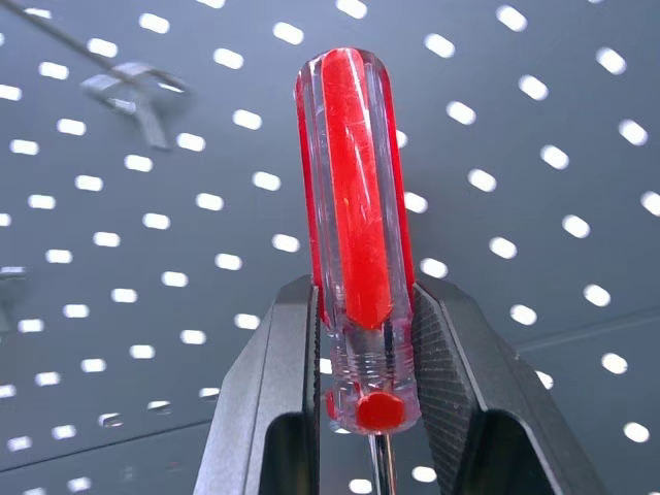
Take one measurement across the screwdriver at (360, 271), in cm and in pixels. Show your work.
Actual size ≈ 2.3 cm
Edge pixels: (312, 277), (413, 266)
Apparent size = √((413 - 312)² + (277 - 266)²) = 102 px
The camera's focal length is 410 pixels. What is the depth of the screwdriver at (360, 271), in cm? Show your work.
Distance from the camera = focal length · actual size / apparent size = 410 · 2.3 / 102 = 9.2 cm
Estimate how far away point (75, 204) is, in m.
0.16
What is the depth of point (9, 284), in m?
0.17
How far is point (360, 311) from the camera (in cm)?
8.7
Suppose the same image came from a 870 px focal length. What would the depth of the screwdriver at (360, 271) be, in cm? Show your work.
Distance from the camera = focal length · actual size / apparent size = 870 · 2.3 / 102 = 19.6 cm
